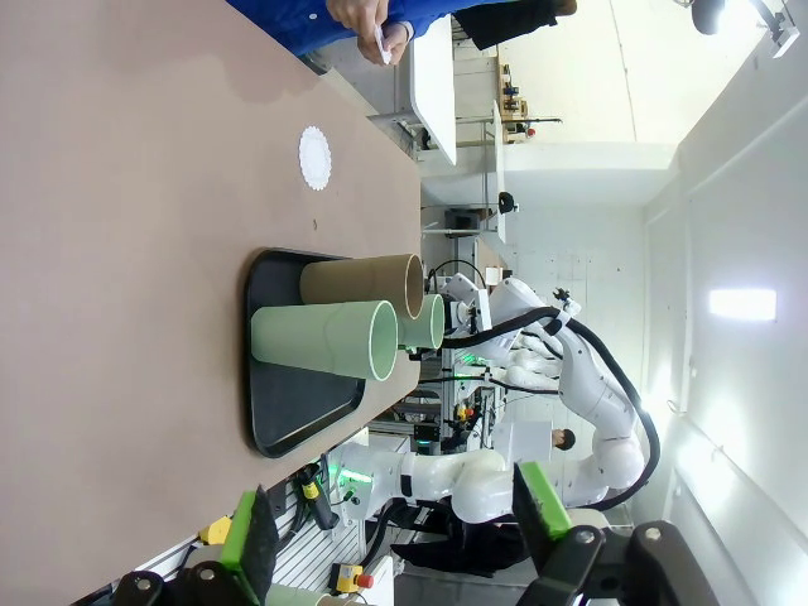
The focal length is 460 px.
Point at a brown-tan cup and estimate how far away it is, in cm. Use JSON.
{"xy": [376, 278], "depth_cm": 56.1}
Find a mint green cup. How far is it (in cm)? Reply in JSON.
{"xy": [422, 331], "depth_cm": 63.9}
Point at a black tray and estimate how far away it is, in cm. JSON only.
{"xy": [293, 403], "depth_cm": 60.6}
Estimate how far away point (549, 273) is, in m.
4.770
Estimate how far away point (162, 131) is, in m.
0.347
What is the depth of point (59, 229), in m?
0.263
